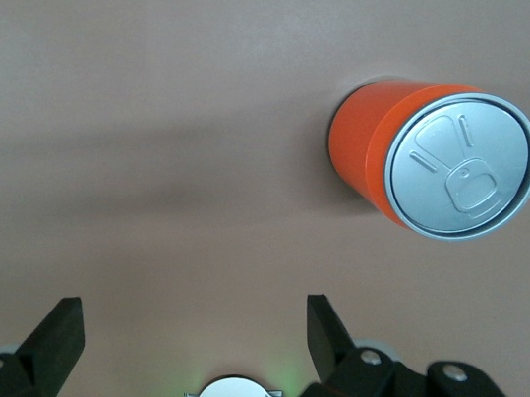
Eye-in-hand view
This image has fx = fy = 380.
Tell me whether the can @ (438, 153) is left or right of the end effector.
Going by the photo, right.
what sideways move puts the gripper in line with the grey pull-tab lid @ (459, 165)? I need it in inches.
For the grey pull-tab lid @ (459, 165): 10.6 in to the right.
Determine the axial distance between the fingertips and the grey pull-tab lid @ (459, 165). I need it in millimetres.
About 243 mm, forward only.
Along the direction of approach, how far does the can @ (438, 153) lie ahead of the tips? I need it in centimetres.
Roughly 24.3 cm.
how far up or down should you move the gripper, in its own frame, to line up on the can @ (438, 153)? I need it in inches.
The TCP, moving up or down in the gripper frame to center on the can @ (438, 153), needs to go 1.6 in up.
